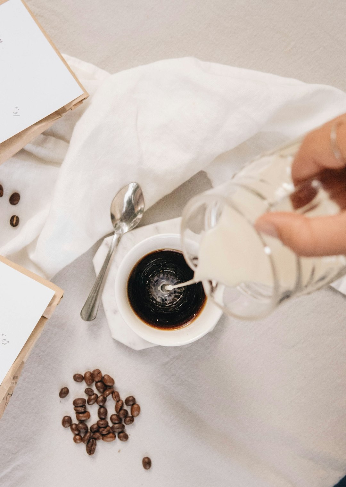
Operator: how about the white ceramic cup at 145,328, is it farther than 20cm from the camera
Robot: yes
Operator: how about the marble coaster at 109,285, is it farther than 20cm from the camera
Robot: yes
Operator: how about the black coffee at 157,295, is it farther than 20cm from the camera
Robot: yes
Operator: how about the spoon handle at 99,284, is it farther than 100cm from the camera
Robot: no
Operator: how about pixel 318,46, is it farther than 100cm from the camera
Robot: no
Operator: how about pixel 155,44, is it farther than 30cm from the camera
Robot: yes
